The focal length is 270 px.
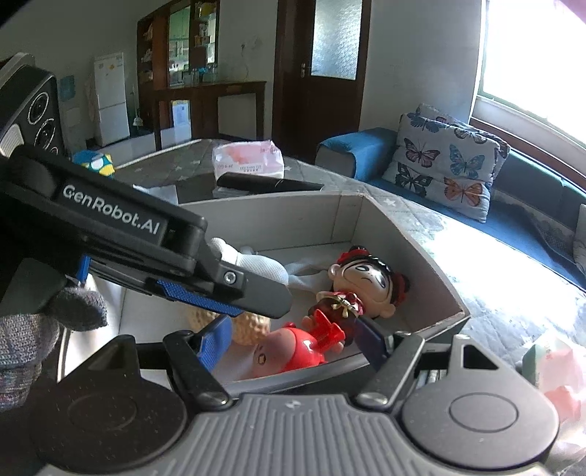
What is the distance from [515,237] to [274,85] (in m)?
2.198

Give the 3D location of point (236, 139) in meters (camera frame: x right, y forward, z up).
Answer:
(-0.601, 2.657, 1.192)

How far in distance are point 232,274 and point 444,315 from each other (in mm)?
170

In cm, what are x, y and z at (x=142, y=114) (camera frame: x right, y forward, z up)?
(-242.0, 346.1, 221.9)

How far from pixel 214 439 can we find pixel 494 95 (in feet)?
8.959

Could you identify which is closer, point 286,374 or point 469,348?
point 469,348

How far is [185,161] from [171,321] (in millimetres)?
462

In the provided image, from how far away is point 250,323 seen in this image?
0.635ft

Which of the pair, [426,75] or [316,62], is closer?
[426,75]

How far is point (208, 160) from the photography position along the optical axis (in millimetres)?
573

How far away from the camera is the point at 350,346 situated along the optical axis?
0.217 m

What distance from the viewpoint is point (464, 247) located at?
1.171 feet

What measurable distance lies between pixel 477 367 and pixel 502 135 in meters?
2.216

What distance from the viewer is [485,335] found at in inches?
9.02

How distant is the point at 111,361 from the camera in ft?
0.220

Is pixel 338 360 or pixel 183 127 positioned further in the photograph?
pixel 183 127

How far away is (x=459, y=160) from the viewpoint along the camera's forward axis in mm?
1188

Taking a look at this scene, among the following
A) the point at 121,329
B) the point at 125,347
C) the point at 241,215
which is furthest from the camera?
the point at 241,215

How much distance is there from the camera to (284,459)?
3.8 cm

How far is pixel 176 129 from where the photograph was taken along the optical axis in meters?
3.368

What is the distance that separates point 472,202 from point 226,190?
1266mm

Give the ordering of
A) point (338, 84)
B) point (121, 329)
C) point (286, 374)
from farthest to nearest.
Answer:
point (338, 84) > point (121, 329) > point (286, 374)

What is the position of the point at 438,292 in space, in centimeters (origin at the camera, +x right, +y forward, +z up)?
(11.9, 19.9, -3.3)
